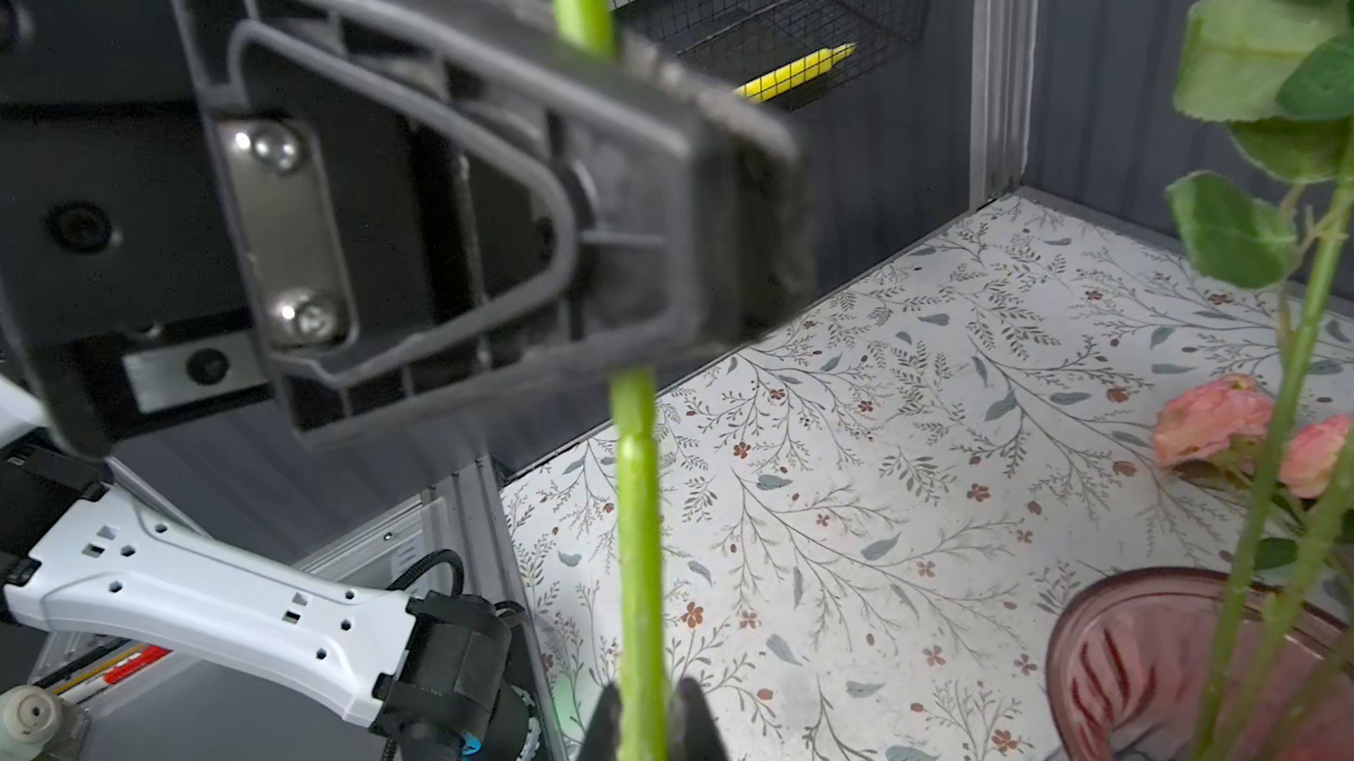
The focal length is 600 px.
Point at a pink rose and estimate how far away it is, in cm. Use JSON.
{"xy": [1222, 412], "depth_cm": 40.7}
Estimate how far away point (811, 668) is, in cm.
43.6
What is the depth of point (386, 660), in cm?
36.2
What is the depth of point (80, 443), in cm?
8.8
